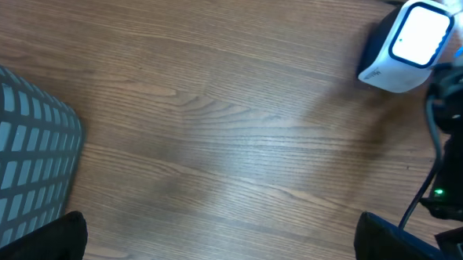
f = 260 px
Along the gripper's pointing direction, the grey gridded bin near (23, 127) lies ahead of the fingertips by 14.9 centimetres.
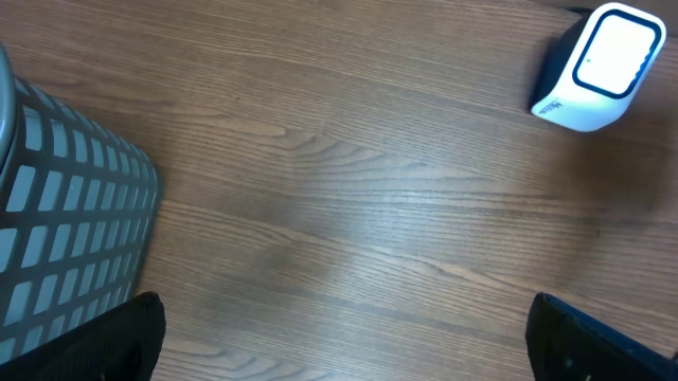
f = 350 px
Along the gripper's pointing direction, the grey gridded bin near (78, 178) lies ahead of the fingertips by 14.9 centimetres.
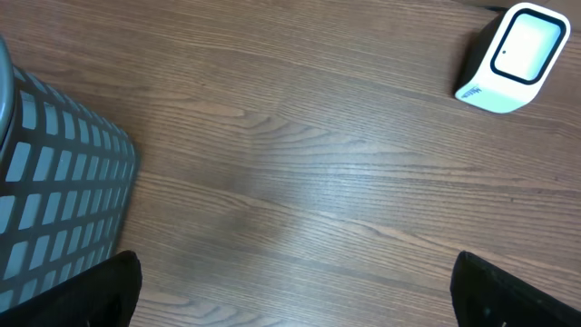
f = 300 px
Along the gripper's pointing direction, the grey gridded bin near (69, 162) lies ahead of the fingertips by 15.0 centimetres.
